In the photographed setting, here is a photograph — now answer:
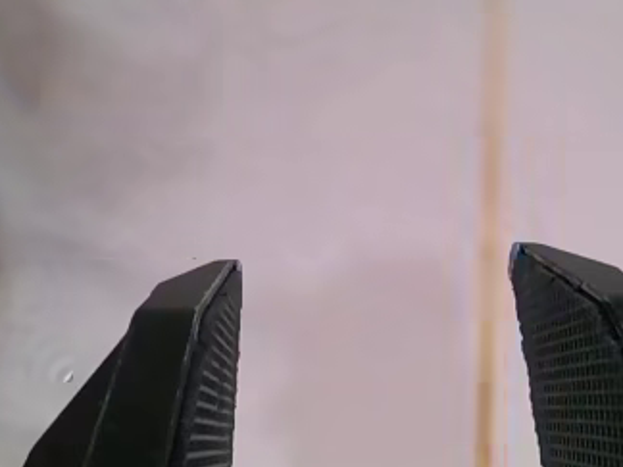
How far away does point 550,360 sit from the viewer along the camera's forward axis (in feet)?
0.292

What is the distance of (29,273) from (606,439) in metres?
0.215

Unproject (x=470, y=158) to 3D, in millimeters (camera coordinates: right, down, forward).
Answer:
(79, -37, 376)

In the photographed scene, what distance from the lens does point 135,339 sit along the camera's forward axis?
7.4cm

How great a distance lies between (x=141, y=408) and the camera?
68 mm

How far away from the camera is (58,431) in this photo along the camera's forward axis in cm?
6.8

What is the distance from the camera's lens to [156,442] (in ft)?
0.212

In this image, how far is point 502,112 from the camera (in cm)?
39.7

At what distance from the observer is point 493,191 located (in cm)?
37.6

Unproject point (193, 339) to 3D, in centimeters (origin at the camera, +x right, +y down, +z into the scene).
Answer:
(-1.2, 1.1, 7.5)

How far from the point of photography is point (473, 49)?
40.2 cm

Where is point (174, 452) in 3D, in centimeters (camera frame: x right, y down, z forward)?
(-1.2, 1.9, 6.5)

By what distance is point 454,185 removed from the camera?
0.366 m
